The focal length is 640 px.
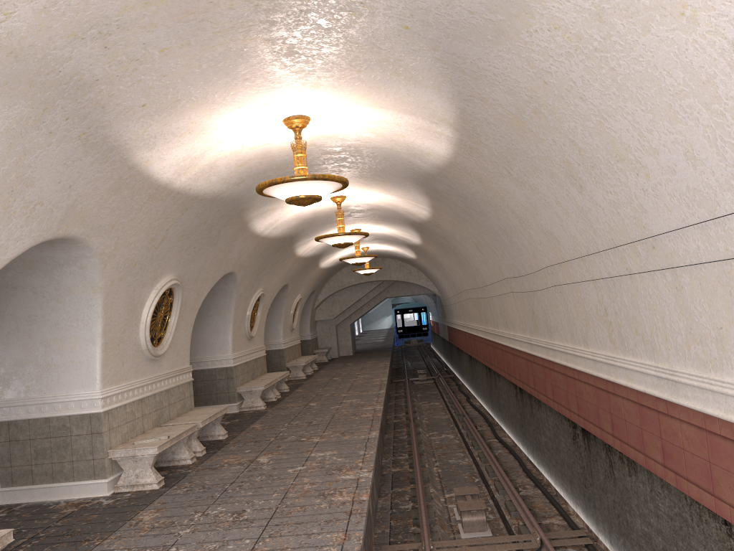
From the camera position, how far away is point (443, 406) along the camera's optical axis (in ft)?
61.7

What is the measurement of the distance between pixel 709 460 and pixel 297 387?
44.8ft

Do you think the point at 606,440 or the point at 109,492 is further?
the point at 109,492

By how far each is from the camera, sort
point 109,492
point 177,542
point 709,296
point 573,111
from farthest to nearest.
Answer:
point 109,492, point 177,542, point 573,111, point 709,296

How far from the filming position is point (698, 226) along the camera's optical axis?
3.72m

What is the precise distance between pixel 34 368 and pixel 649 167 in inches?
277

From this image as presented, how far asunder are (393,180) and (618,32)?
6797mm

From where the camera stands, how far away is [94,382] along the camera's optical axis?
7559mm

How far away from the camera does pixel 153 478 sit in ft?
24.9

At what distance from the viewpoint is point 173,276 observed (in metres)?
9.22

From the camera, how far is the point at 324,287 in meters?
26.1

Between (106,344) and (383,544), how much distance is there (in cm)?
418

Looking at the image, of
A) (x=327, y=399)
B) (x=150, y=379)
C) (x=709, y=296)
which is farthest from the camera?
(x=327, y=399)

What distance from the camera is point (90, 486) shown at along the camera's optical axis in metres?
7.49

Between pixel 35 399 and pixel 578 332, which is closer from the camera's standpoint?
pixel 578 332

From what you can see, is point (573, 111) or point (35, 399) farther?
point (35, 399)

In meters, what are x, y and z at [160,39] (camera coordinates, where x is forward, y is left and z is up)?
(4.55, 1.48, 1.69)

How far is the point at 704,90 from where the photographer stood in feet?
9.72

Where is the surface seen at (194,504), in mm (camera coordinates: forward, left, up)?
(6754, 1832, -2426)

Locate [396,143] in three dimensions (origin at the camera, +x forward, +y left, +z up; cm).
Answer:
(762, -35, 158)

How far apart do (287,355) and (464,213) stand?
459 inches

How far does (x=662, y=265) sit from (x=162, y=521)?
201 inches

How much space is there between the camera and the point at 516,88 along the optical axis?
453cm
